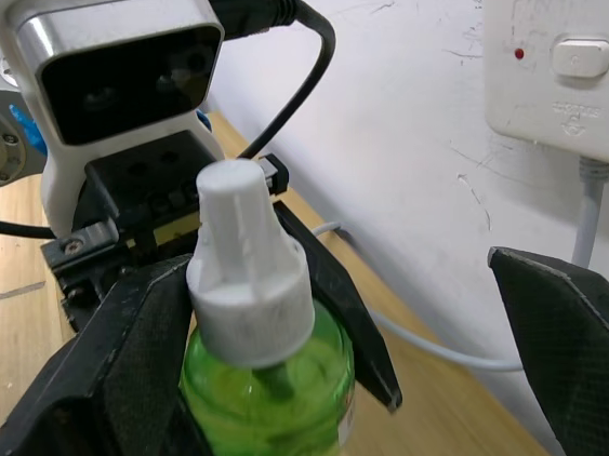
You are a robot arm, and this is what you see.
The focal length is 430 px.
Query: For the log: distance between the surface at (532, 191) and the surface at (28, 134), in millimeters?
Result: About 230 mm.
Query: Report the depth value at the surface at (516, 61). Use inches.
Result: The surface at (516, 61) sits about 6.4 in away.
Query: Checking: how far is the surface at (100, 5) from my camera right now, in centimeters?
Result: It's about 8.5 cm away.
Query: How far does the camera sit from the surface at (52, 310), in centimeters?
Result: Roughly 36.4 cm.
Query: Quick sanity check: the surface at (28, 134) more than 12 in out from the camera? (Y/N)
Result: N
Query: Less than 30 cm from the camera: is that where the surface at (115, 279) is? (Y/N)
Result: Y
